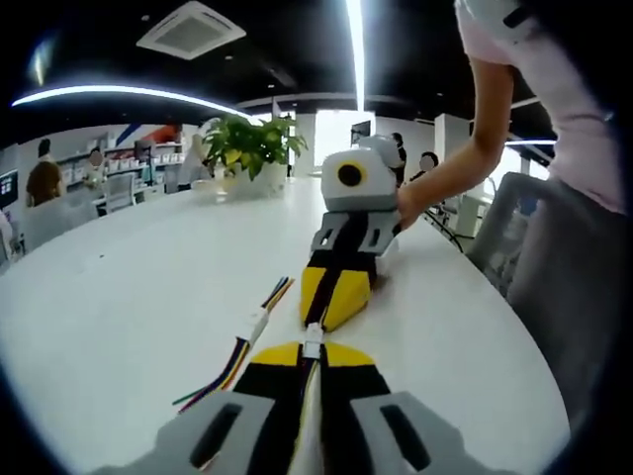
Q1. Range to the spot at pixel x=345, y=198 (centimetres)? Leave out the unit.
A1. 20.6

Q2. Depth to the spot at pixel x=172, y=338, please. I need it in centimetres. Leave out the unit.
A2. 11.7

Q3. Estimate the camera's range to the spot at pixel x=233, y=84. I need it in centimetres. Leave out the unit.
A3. 354.7

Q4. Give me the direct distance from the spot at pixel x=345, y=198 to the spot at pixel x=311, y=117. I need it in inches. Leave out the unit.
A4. 234.8

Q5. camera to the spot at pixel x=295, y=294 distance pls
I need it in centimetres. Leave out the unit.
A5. 18.8

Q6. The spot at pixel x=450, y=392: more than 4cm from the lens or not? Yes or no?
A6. Yes.

